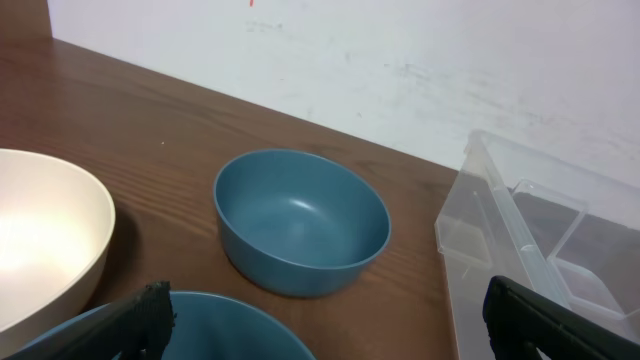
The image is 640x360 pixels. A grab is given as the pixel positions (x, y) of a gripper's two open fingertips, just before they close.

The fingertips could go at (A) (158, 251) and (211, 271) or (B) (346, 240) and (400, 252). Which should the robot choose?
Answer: B

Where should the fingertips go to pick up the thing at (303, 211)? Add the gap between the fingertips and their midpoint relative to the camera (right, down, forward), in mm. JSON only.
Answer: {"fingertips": [[195, 243], [245, 234]], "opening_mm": 43, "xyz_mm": [-86, 50, 278]}

